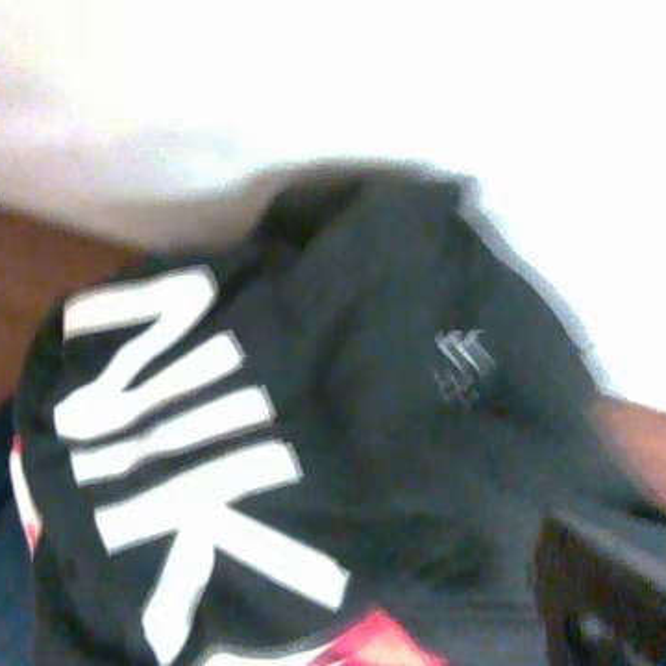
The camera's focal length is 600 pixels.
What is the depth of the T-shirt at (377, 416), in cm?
24.3
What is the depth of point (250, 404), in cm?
24.1
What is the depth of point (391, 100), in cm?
27.3
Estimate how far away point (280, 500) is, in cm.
22.1
